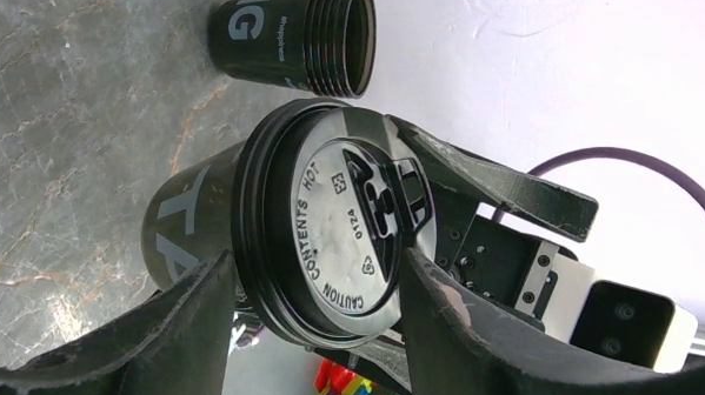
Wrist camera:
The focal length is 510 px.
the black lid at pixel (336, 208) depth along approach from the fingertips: 0.022 m
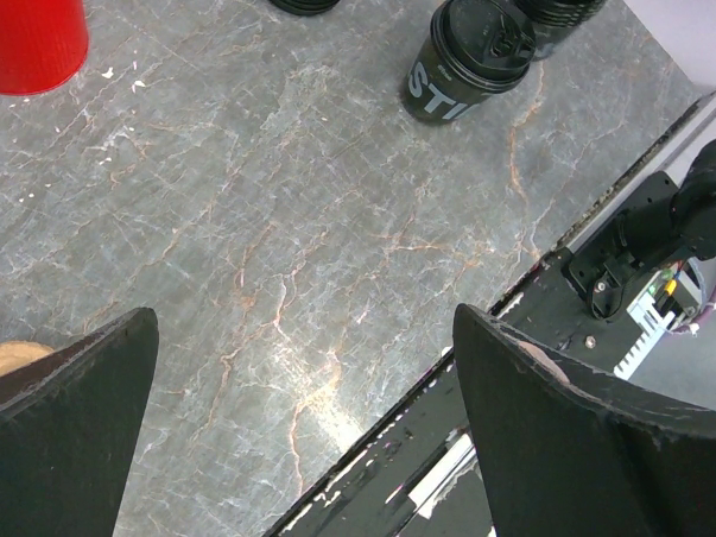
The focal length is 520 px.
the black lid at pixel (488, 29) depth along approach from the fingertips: 0.316 m
